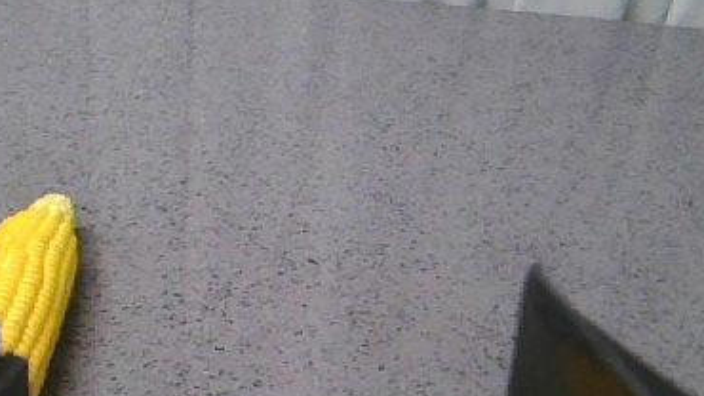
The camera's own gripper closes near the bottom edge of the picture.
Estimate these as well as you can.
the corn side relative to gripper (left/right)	left
